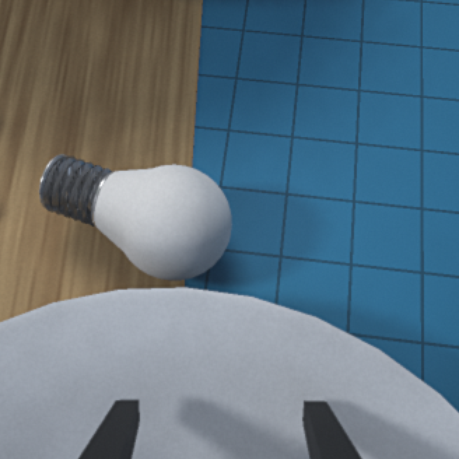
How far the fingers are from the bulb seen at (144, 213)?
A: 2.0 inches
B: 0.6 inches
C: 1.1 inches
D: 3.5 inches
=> A
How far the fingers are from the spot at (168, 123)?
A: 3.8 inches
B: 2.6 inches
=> A
